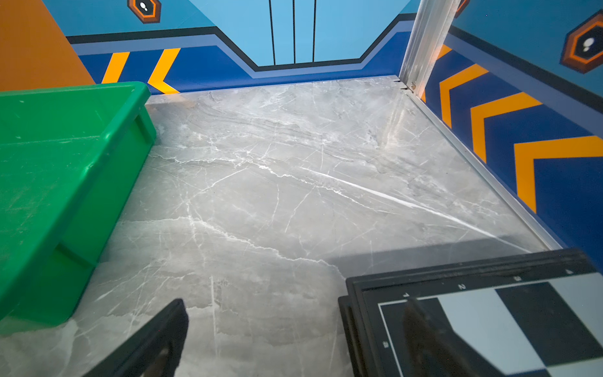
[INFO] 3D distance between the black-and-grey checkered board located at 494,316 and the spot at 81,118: 0.424 m
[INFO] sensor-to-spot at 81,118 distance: 0.256 m
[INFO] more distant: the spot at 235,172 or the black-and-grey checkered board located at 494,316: the spot at 235,172
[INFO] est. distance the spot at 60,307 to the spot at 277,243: 0.152 m
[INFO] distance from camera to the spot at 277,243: 0.194 m
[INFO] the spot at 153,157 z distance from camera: 0.264 m
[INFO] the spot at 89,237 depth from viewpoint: 0.165 m
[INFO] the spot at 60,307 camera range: 0.141 m
